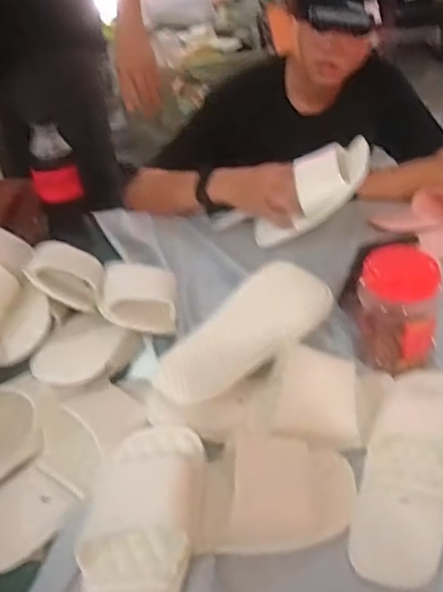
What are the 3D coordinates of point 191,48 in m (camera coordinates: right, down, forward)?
(-0.114, -0.969, 2.313)

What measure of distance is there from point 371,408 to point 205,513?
0.217 meters

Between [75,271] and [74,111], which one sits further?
[74,111]

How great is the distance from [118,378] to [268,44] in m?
1.831

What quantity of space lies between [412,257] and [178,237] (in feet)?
1.518

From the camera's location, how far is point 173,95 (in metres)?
1.924

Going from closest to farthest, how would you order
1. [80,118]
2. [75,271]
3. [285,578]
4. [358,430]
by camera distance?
[285,578] < [358,430] < [75,271] < [80,118]

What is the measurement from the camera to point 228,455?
609 millimetres

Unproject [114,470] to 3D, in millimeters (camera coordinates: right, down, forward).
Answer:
(-97, 161, 608)

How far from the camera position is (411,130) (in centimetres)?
115.8

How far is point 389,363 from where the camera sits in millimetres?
704

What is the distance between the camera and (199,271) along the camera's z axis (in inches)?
36.72

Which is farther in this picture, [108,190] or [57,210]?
[108,190]

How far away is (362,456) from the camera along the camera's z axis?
2.028 ft

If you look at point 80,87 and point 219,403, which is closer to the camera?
point 219,403

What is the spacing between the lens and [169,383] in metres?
0.682

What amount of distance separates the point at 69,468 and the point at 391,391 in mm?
343

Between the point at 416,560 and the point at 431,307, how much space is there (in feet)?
0.932

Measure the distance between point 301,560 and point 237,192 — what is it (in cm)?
56.7

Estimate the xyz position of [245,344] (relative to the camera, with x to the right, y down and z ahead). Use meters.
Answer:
(0.030, 0.053, 0.717)

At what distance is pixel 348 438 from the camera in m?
0.626

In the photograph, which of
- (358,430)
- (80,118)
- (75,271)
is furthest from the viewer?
(80,118)

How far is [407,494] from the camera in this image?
578 millimetres
